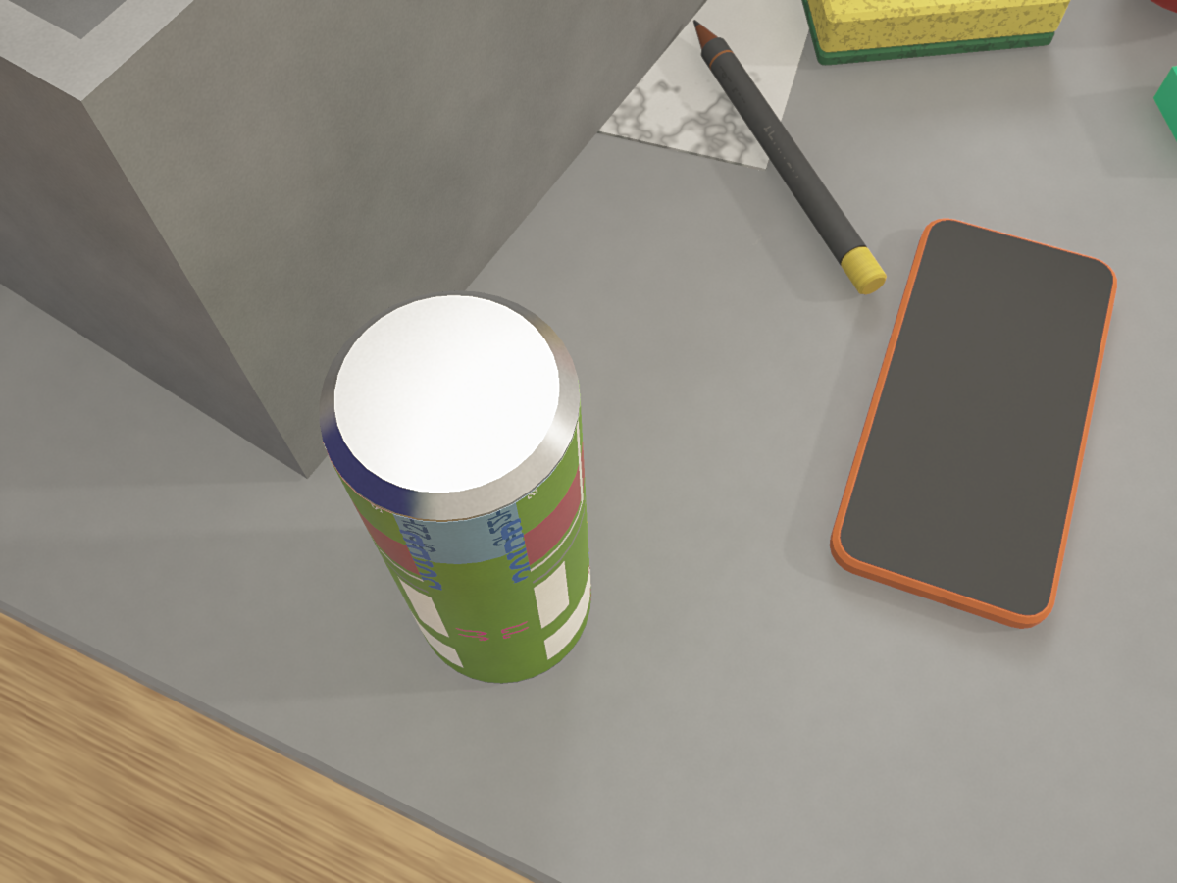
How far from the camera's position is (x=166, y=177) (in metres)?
0.23

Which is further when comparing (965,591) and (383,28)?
(965,591)

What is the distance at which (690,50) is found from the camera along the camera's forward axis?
17.26 inches

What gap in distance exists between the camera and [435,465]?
0.693 ft

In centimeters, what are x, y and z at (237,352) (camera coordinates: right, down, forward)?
(-9.2, -2.3, 28.8)

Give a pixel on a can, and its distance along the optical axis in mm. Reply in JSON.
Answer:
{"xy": [469, 475], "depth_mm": 210}

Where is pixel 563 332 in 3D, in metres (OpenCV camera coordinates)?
(-0.009, -0.038, 0.382)

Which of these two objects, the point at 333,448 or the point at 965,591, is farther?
the point at 965,591

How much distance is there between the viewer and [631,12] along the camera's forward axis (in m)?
0.39

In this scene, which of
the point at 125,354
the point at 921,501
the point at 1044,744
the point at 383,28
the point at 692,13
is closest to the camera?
the point at 383,28

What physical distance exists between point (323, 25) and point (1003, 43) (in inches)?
11.54

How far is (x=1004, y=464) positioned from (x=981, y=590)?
0.144ft

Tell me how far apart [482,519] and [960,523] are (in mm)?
185

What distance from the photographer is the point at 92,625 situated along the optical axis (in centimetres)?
33.8

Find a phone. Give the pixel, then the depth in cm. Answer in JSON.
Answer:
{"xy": [979, 424], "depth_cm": 35.3}

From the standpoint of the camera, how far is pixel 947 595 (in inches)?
12.95

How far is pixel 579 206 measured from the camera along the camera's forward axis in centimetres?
40.6

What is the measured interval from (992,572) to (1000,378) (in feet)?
0.23

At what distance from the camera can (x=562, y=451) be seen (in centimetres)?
21.6
